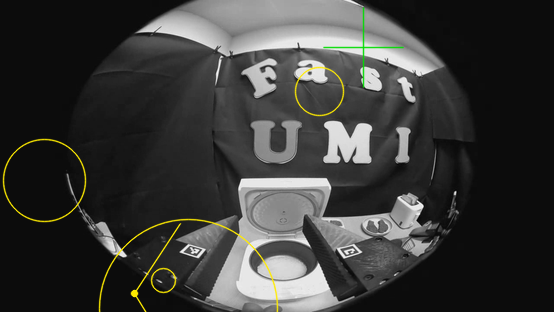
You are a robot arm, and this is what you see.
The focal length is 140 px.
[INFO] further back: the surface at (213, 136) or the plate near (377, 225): the surface at (213, 136)
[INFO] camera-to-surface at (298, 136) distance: 819 mm
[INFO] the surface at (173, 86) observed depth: 495 mm
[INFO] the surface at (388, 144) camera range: 698 mm
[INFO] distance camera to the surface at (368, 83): 664 mm
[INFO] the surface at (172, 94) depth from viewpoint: 508 mm
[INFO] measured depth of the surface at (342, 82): 711 mm
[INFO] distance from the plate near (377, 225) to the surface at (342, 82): 997 mm
